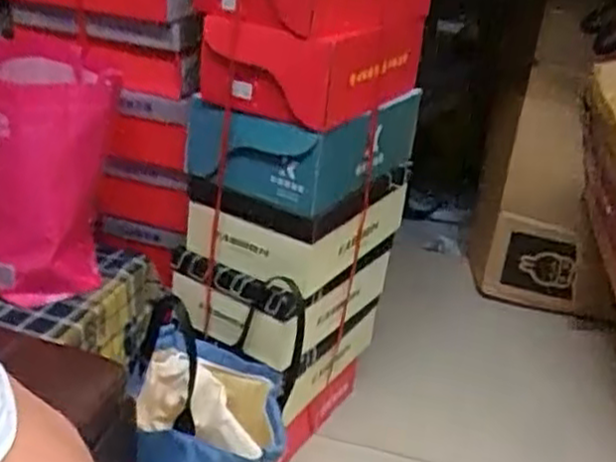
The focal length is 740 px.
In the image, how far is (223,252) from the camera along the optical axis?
108.1cm

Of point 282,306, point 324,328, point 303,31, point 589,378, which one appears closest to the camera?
point 303,31

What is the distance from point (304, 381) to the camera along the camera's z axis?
114.2cm

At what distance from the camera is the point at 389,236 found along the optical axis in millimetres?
1199

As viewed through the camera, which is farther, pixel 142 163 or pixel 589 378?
pixel 589 378

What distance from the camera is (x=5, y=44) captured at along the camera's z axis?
1.249 metres

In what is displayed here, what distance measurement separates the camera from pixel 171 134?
1.123 meters

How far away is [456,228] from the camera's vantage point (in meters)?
2.083

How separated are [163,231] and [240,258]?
0.707 feet

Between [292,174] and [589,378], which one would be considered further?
[589,378]

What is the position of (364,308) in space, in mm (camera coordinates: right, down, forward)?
(93, 128, 1234)

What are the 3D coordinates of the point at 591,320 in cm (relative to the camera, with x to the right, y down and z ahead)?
(59.7, 18.8, 158.1)

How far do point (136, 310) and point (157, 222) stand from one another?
148 millimetres

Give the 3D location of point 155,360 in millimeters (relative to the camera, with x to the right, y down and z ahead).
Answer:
(-221, 187, 1076)

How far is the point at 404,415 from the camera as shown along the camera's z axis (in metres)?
1.390

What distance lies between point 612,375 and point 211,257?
86.3cm

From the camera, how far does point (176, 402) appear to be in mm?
1024

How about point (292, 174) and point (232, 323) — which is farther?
point (232, 323)

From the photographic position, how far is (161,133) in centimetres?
114.2

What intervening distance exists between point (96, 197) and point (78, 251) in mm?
278

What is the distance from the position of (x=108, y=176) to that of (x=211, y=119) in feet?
1.017

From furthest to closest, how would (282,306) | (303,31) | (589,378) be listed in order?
(589,378) → (282,306) → (303,31)

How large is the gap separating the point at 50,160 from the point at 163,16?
0.946 feet
